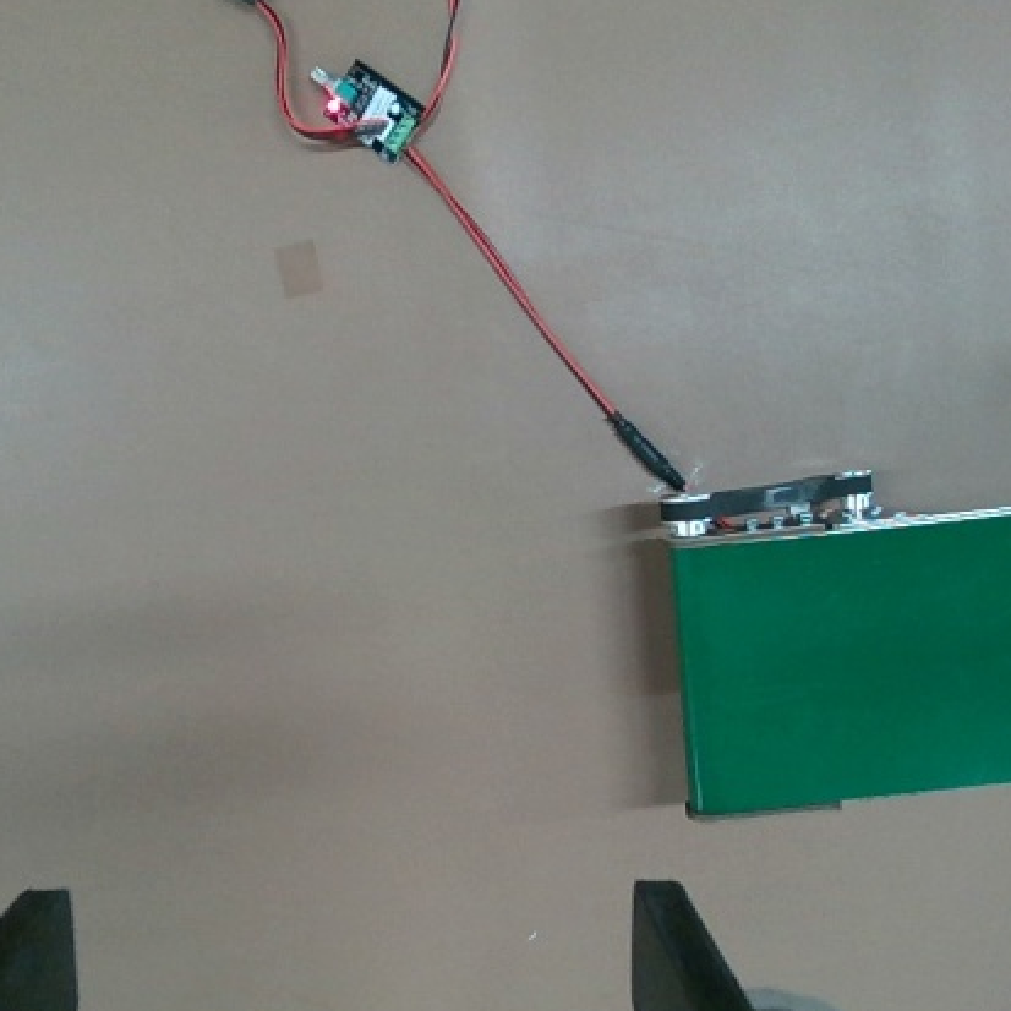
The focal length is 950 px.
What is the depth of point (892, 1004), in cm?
60.2
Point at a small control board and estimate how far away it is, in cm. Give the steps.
Location: (365, 104)
Edge pixels: (320, 69), (410, 137)
Size in pixels = √((410 − 320)² + (137 − 69)²) = 113 px
True size ≈ 6.5 cm
Depth = focal length × true size / size in pixels = 950 × 6.5 / 113 = 54.6 cm
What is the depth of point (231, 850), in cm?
60.2
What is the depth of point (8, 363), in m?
0.56
